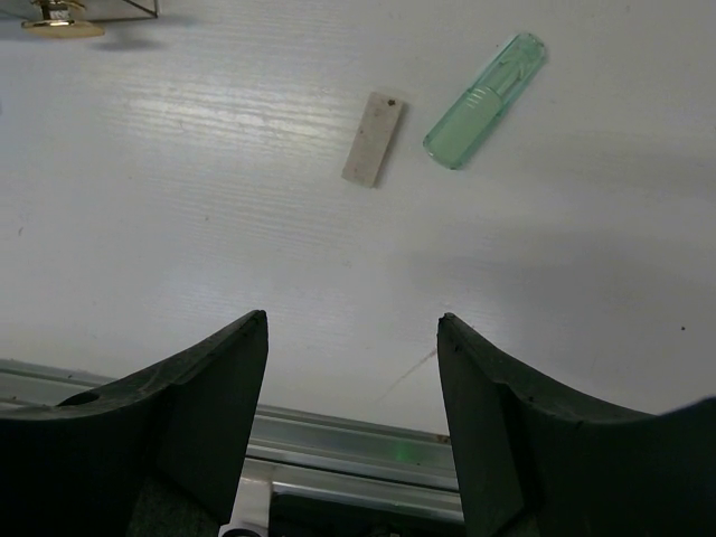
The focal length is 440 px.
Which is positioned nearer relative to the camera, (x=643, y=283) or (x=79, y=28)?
(x=79, y=28)

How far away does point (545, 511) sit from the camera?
0.063 metres

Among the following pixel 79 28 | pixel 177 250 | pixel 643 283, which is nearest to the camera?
pixel 79 28

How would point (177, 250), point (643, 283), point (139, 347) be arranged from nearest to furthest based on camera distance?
point (643, 283) < point (177, 250) < point (139, 347)

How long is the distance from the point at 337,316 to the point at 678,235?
22.1cm

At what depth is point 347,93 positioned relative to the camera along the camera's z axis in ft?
0.875

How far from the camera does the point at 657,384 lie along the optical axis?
291 millimetres

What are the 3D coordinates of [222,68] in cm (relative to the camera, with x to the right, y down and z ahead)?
(-9.1, -12.2, 27.1)

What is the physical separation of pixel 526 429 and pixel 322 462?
1.033ft

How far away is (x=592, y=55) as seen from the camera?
24.6 centimetres

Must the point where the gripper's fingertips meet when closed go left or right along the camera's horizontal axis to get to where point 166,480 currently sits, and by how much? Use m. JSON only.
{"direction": "left", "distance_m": 0.030}

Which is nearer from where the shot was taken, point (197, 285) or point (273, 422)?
point (197, 285)

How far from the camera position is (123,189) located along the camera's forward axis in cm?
30.0

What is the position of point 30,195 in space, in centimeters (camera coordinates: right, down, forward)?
(-24.0, -5.0, 30.9)

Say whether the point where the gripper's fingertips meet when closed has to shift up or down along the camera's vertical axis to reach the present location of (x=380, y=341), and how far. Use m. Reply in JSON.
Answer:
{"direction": "down", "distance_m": 0.034}

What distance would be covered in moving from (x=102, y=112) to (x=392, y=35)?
196mm

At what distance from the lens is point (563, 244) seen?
0.275 m

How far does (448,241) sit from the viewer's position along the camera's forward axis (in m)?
0.283

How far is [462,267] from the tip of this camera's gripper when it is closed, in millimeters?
154

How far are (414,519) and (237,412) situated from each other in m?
0.284

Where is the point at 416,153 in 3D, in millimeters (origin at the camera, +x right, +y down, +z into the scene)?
(30, -69, 271)

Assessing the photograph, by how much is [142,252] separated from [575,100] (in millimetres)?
299

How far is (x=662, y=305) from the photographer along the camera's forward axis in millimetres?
277

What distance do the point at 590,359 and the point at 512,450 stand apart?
257mm

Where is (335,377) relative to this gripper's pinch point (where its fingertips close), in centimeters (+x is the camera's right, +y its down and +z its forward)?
(-1.8, 6.2, 16.9)

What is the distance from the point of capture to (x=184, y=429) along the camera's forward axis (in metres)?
0.083

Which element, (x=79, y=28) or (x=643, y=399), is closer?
(x=79, y=28)
